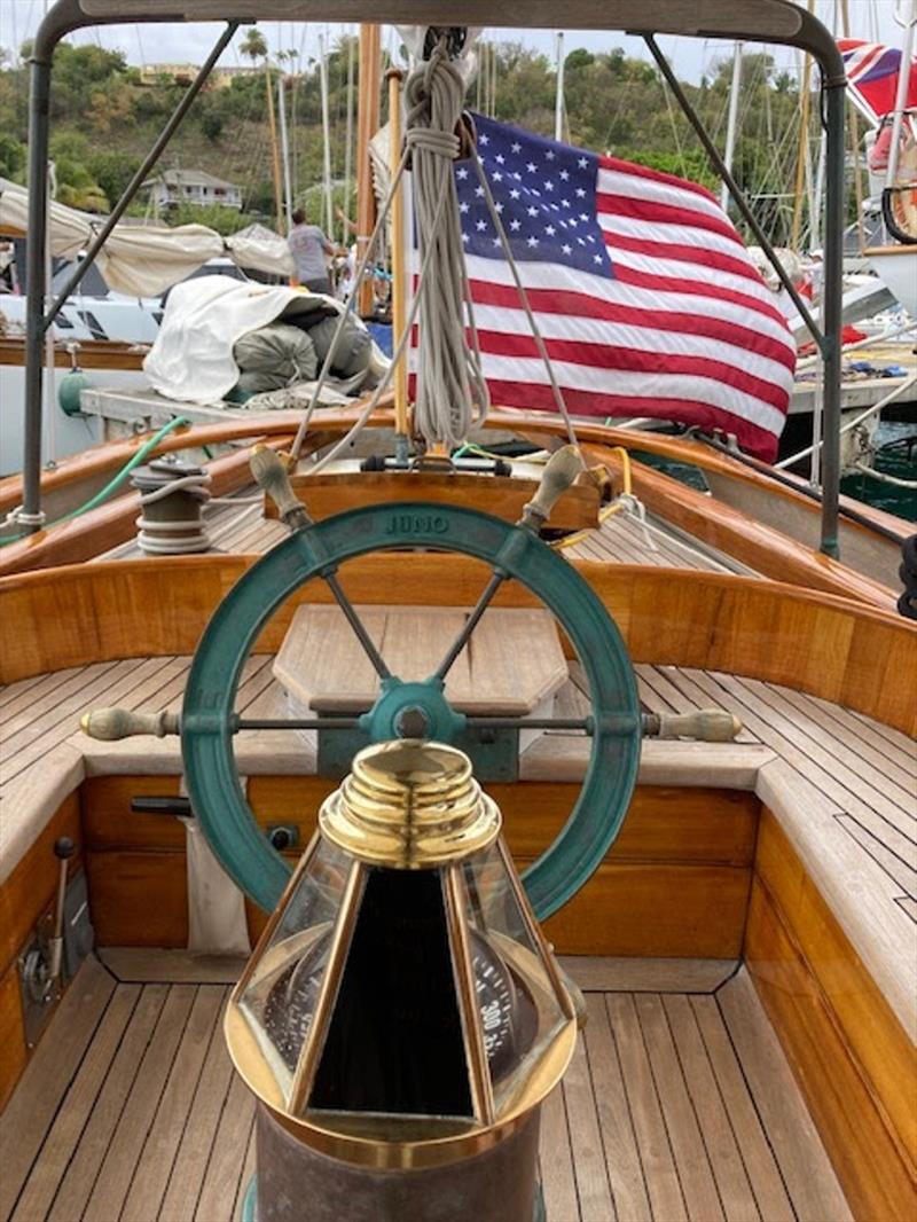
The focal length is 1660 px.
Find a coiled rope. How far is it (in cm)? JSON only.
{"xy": [437, 275], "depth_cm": 410.9}
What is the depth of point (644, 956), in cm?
403.8
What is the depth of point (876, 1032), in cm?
334.9
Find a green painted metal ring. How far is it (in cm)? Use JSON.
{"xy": [390, 535], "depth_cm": 318.4}
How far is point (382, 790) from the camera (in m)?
2.62
